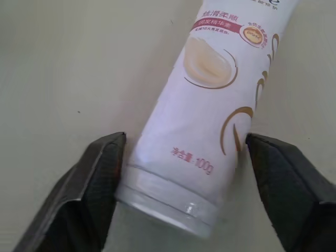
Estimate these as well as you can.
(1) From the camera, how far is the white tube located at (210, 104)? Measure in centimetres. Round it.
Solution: approximately 9 cm
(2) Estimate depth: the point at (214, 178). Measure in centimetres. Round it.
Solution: approximately 8 cm
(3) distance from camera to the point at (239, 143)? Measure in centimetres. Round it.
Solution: approximately 9 cm
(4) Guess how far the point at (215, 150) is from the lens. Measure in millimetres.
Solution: approximately 79 mm
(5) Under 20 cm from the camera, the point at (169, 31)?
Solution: yes
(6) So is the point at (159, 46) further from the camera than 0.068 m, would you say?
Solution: yes
